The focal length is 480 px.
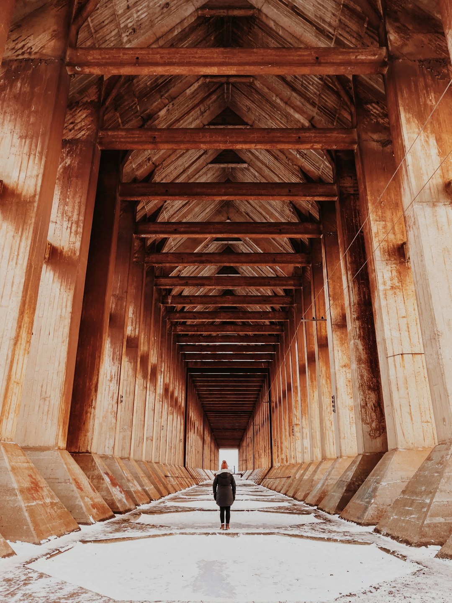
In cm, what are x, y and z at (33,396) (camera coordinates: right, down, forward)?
(-365, 180, 909)

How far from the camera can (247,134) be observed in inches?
474

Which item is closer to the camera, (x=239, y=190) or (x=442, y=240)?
(x=442, y=240)

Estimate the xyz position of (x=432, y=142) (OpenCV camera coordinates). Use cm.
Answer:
(345, -266, 802)

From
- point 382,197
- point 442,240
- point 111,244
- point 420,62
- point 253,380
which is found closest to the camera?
point 442,240

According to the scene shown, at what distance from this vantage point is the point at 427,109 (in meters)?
8.39

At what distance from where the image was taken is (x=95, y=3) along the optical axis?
31.0 ft

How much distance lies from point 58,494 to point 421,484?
19.0ft

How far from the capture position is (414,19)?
29.5ft

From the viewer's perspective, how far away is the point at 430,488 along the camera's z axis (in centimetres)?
587

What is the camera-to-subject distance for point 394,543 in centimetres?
602

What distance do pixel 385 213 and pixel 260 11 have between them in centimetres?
666

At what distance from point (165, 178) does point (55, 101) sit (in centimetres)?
874

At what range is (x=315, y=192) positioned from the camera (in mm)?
14406

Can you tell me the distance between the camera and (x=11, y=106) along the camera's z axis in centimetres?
852

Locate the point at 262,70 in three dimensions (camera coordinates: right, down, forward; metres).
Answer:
(0.72, -4.59, 9.55)

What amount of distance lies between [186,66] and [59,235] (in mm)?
4356

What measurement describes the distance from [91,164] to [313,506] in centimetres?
1049

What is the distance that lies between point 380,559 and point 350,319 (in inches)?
292

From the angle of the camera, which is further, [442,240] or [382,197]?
[382,197]

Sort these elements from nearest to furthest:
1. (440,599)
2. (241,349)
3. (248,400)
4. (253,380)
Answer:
(440,599) < (241,349) < (253,380) < (248,400)

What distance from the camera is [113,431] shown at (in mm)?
13555

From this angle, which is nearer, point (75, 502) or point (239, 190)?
point (75, 502)
